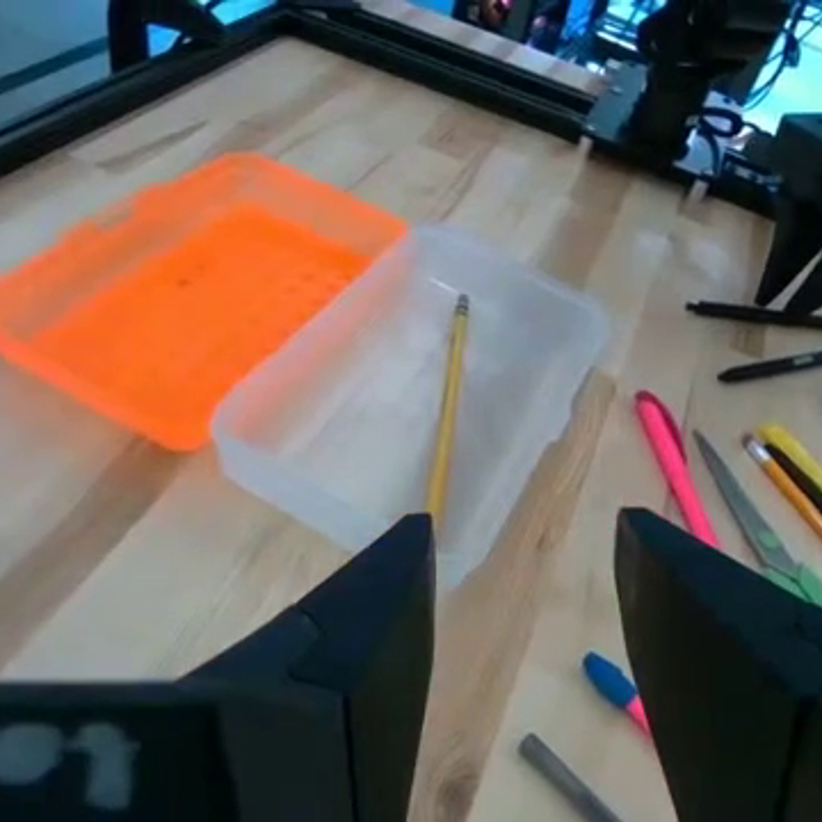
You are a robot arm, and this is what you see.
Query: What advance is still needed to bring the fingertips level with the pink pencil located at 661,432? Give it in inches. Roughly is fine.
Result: Counting only the direction the gripper points, the pink pencil located at 661,432 is ahead of the jaw tips by 12 in.
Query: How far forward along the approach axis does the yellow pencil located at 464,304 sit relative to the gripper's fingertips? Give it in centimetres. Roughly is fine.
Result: Counting only the direction the gripper points, the yellow pencil located at 464,304 is ahead of the jaw tips by 36 cm.
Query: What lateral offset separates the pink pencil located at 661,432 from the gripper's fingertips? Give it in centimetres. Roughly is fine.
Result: In the left-right direction, the pink pencil located at 661,432 is displaced from the claw by 10 cm to the right.
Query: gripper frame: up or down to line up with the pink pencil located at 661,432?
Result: In the gripper frame, the vertical direction toward the pink pencil located at 661,432 is down.
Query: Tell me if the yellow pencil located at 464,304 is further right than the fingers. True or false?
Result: false
